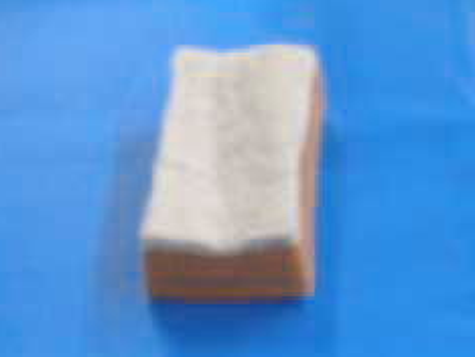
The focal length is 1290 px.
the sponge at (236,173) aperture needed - 6.1 cm.
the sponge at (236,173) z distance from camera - 45.6 cm.
